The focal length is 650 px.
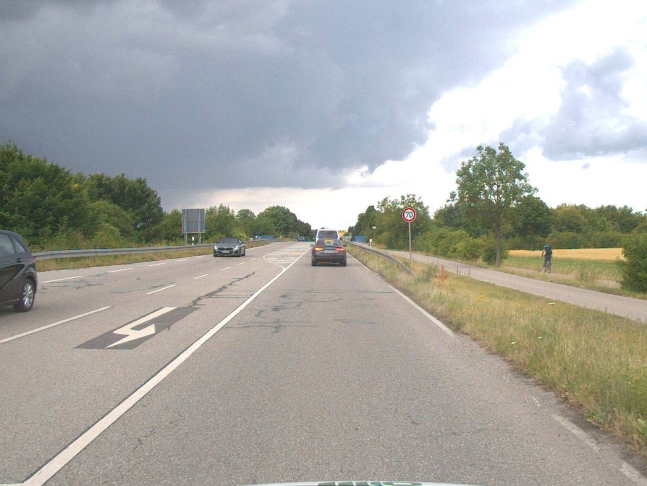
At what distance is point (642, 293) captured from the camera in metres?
17.9

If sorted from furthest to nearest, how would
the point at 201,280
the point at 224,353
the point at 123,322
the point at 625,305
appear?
the point at 201,280, the point at 625,305, the point at 123,322, the point at 224,353

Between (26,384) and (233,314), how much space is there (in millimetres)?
6174

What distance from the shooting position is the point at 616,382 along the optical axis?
5.90 metres

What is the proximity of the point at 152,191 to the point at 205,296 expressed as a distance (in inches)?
2290

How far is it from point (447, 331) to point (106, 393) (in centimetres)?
610

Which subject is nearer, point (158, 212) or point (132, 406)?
point (132, 406)

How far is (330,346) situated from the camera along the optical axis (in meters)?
9.22

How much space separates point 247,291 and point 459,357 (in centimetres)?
1031

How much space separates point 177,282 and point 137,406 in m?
15.4

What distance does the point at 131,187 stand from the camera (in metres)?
70.2

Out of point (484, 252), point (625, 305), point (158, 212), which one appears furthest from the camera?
point (158, 212)

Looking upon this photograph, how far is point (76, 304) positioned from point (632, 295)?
14.5m

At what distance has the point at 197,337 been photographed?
9.85 metres

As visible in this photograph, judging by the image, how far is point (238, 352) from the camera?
8786mm

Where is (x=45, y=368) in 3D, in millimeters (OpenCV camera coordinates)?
(-3122, 1346, 7407)

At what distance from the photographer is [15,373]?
7.27m

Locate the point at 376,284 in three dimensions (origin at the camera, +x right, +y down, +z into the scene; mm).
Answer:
(1728, 1274, 21146)

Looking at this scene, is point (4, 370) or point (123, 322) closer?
point (4, 370)

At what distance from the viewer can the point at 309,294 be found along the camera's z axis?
683 inches

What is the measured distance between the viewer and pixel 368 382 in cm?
689

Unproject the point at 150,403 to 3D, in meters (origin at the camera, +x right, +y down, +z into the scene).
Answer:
(-1.60, 1.41, 6.07)
